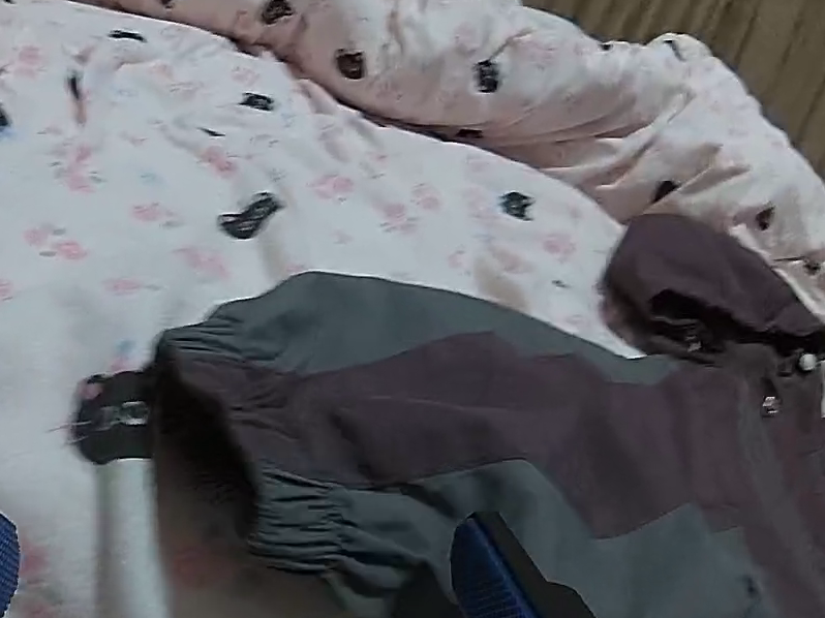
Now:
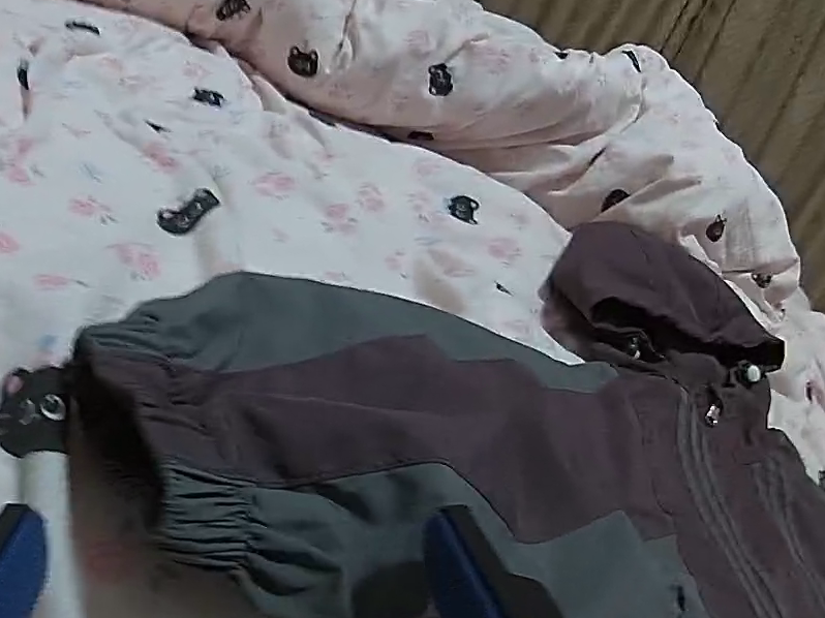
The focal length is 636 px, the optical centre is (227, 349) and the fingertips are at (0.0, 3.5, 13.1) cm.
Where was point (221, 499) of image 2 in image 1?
[314, 502]
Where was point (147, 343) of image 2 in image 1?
[227, 346]
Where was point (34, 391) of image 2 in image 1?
[113, 397]
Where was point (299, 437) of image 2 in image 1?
[383, 437]
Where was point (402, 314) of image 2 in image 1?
[469, 311]
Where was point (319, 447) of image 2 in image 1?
[405, 446]
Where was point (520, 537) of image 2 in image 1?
[595, 533]
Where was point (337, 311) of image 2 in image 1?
[407, 309]
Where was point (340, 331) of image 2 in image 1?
[411, 329]
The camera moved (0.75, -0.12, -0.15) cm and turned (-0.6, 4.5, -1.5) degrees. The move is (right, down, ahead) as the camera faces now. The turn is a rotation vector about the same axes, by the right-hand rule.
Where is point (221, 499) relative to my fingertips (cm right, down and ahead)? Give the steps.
In image 1: (314, 502)
Lens distortion: small
Without the rotation = (314, 502) rotated by (0.6, -4.5, 1.5) degrees = (260, 495)
Parallax in x = 260 - 221 = 39 px
Pixels from centre = 260 - 227 = 33 px
Depth = (focal length × move right - pixels from centre × move ahead) / parallax = (636 × 0.75 - 33 × (-0.15)) / 39 = (477 - (-4.95)) / 39 = 481.95 / 39 = 12.4 cm
Right of the camera = (x - centre x) × depth / focal length = (221 - 227) × 12.4 / 636 = -0.1 cm
Down from the camera = (y - centre y) × depth / focal length = (499 - 349) × 12.4 / 636 = 2.9 cm
Offset = (right, down, depth) - fingertips = (-0.1, 2.9, 12.4) - (0.0, 3.5, 13.1) = (-0.1, -0.6, -0.7) cm
Would closing now pinch that exact spot? yes
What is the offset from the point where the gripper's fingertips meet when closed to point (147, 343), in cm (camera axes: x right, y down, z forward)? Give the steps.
In image 1: (227, 346)
Lens distortion: small
Without the rotation = (227, 346) rotated by (0.6, -4.5, 1.5) degrees = (177, 339)
Parallax in x = 177 - 147 = 30 px
Pixels from centre = 177 - 227 = -50 px
Depth = (focal length × move right - pixels from centre × move ahead) / parallax = (636 × 0.75 - (-50) × (-0.15)) / 30 = (477 - 7.5) / 30 = 469.5 / 30 = 15.7 cm
Right of the camera = (x - centre x) × depth / focal length = (147 - 227) × 15.7 / 636 = -2.0 cm
Down from the camera = (y - centre y) × depth / focal length = (343 - 349) × 15.7 / 636 = -0.1 cm
Offset = (right, down, depth) - fingertips = (-2.0, -0.1, 15.7) - (0.0, 3.5, 13.1) = (-2.0, -3.6, 2.6) cm
Would closing now pinch that exact spot? no
